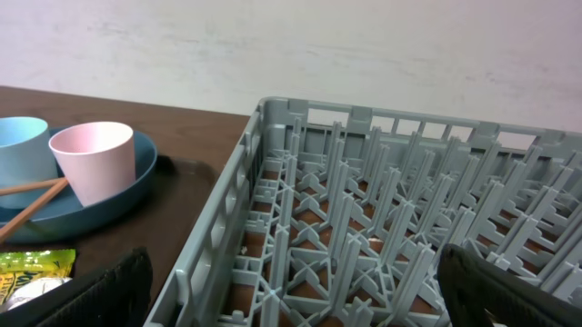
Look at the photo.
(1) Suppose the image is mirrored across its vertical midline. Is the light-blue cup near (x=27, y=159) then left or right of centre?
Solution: right
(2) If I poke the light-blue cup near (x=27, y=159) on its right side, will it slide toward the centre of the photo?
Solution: no
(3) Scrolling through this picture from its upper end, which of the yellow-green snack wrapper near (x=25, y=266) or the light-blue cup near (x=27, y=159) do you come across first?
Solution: the light-blue cup
